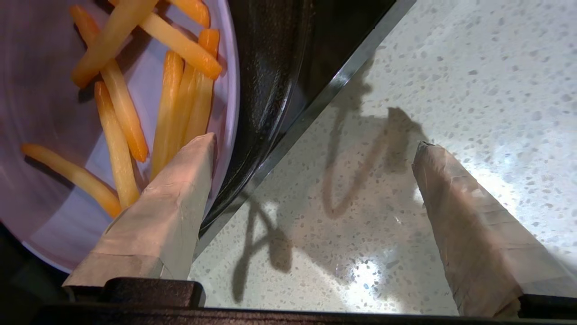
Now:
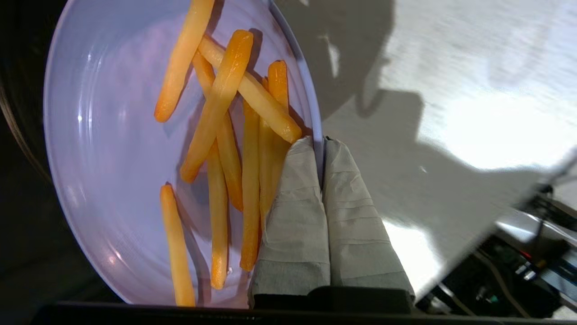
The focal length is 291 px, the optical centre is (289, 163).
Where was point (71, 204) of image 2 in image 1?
out of view
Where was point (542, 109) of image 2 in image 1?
out of view
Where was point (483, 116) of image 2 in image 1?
out of view
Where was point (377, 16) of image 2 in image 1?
out of view
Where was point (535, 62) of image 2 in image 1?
out of view
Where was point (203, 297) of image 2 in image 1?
out of view
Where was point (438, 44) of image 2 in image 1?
out of view
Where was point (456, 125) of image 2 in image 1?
out of view
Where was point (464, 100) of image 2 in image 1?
out of view
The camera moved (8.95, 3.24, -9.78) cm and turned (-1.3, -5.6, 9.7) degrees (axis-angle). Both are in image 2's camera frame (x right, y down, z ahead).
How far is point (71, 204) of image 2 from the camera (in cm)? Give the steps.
In image 1: out of view, so can't triangulate
Depth by eye ~ 18.8 cm
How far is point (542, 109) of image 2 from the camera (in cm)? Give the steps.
In image 1: out of view, so can't triangulate
Depth by eye ~ 18.2 cm
